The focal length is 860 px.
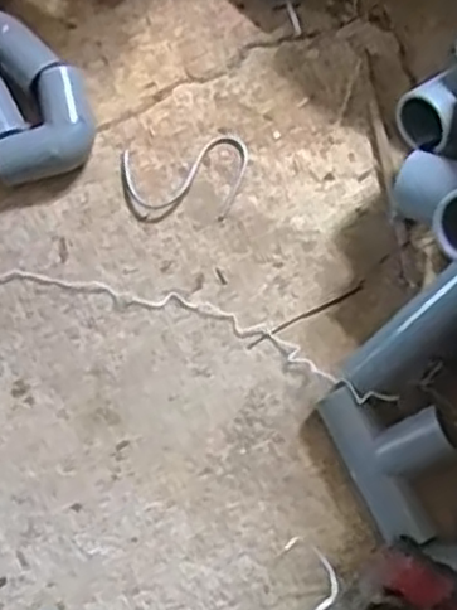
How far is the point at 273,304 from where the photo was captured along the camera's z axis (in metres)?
0.48

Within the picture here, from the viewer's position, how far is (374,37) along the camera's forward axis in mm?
512

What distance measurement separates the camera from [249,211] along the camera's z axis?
1.621ft

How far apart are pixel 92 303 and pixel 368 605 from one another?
0.716 feet

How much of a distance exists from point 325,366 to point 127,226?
0.14m

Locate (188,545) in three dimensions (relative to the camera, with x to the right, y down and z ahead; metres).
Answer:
(-0.022, 0.128, 0.464)

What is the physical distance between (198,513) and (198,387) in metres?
0.07

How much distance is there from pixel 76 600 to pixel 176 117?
0.901 ft

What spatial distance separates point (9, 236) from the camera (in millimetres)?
495

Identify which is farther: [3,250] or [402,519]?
[3,250]

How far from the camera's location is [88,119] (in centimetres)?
49.1

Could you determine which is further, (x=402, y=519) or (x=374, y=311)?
(x=374, y=311)

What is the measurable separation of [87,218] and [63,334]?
0.07 meters

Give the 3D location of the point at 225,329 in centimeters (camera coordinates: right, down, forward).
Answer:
(-0.1, 1.4, 48.2)

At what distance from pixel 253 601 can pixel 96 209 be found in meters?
0.23

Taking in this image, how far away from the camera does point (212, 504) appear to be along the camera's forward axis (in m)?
0.47

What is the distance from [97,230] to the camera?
19.44 inches

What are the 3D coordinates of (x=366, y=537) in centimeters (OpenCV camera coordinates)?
(7.4, 12.4, 46.3)

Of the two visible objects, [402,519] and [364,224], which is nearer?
[402,519]

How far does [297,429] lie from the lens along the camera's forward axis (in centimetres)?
47.2

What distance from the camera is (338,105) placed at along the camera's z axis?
19.76 inches
